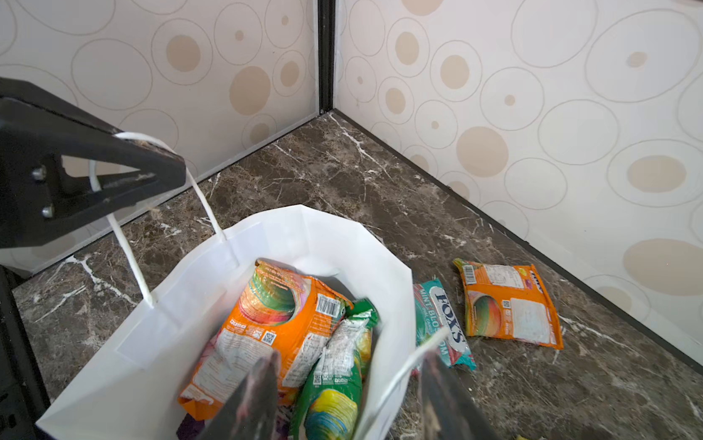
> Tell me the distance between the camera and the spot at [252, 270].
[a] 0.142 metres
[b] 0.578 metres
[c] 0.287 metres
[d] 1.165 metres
[c] 0.287 metres
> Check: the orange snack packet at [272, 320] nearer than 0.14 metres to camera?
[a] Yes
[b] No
[b] No
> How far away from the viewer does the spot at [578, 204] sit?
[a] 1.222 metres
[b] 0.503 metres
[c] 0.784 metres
[b] 0.503 metres
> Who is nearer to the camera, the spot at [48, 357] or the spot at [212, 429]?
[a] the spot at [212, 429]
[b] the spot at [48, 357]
[a] the spot at [212, 429]
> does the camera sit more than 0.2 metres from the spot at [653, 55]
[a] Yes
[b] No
[a] Yes
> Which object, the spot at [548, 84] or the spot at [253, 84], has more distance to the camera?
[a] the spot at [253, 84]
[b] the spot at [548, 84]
[a] the spot at [253, 84]
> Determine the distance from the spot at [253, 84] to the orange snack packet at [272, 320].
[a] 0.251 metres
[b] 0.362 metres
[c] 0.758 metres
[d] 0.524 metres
[d] 0.524 metres
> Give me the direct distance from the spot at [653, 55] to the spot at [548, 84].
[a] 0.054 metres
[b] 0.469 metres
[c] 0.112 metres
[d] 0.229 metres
[c] 0.112 metres
